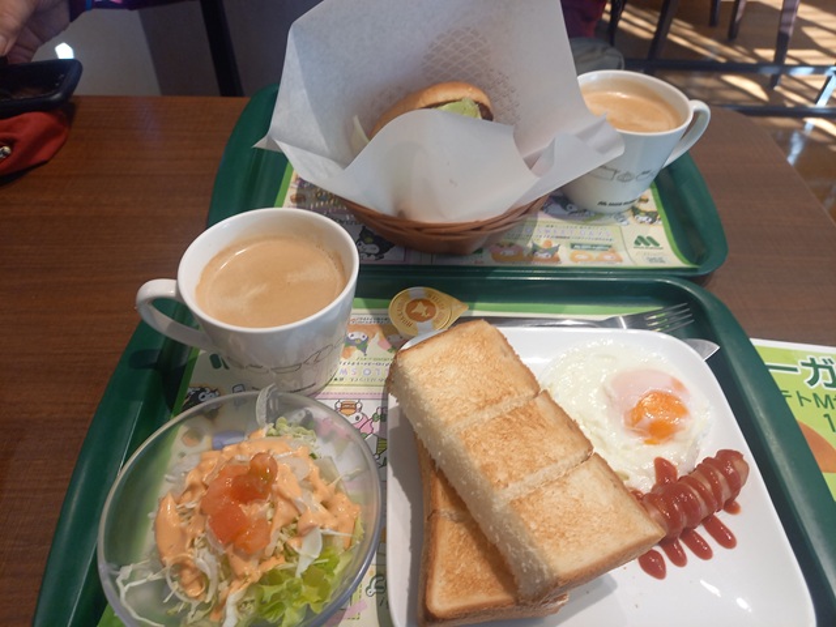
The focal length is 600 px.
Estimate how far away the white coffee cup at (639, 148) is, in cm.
48.1
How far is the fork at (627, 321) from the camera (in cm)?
38.8
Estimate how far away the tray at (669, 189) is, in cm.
49.2
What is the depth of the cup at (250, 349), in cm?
34.5
